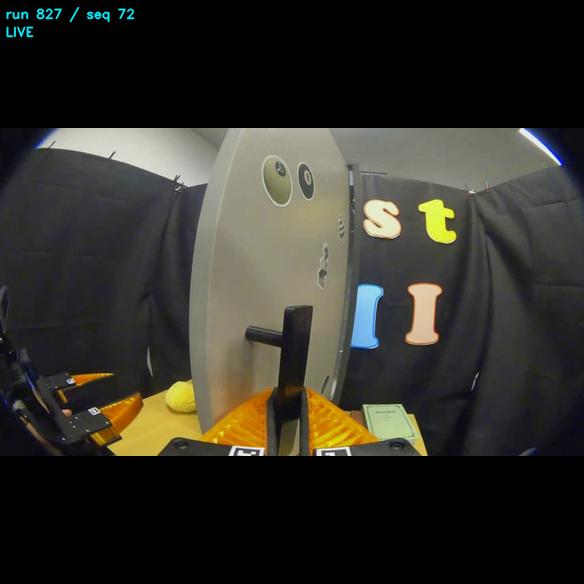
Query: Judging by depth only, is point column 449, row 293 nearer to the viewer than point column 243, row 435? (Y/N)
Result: N
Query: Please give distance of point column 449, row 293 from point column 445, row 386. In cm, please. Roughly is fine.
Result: 46 centimetres
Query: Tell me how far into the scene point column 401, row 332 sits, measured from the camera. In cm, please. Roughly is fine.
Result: 74 centimetres
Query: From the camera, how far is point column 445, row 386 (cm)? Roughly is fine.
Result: 65 centimetres
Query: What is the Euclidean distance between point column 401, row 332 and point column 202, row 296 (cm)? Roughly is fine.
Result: 83 centimetres
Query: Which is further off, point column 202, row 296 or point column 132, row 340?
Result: point column 132, row 340
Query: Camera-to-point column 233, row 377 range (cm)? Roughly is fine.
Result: 11 centimetres
